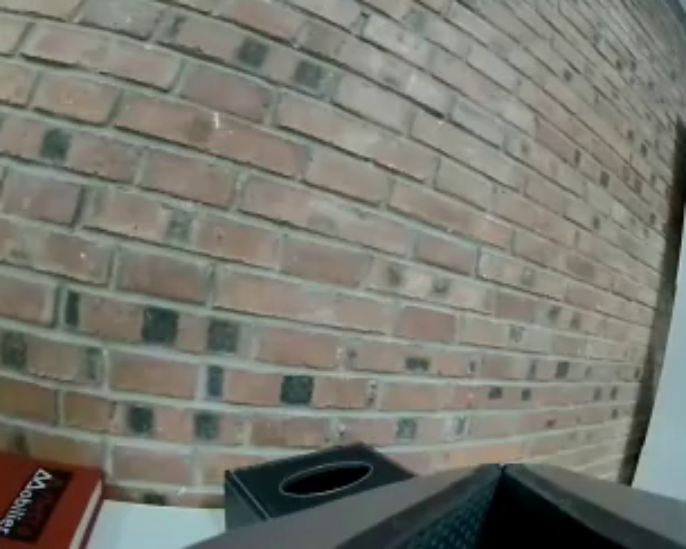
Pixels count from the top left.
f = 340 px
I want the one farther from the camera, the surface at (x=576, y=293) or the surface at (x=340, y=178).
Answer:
Checking the surface at (x=576, y=293) against the surface at (x=340, y=178), the farther from the camera turns out to be the surface at (x=576, y=293).
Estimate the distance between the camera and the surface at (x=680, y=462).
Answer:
Measured from the camera, the surface at (x=680, y=462) is 0.496 m away.
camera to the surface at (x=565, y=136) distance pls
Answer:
The photo places the surface at (x=565, y=136) at a depth of 0.576 m.
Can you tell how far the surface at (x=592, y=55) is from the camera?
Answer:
From the viewpoint of this photo, the surface at (x=592, y=55) is 0.595 m away.
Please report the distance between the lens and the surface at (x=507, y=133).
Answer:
The camera sees the surface at (x=507, y=133) at a depth of 0.535 m.
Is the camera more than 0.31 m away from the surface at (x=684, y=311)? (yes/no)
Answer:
yes
